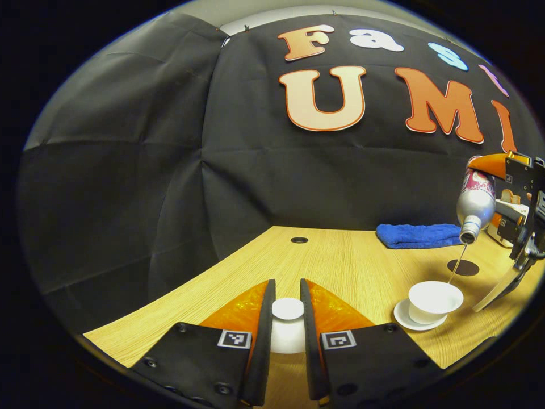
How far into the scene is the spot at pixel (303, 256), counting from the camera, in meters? Close to 0.450 meters.
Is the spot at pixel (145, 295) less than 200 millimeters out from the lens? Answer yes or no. no
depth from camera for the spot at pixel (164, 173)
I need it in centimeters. Roughly 48.7 centimeters from the viewpoint.
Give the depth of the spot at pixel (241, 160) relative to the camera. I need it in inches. The camera is 26.1 inches from the spot at pixel (241, 160).
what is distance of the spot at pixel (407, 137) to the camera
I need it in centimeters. 44.9 centimeters, roughly.
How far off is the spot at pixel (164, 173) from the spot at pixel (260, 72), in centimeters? Just about 59.5 centimeters.
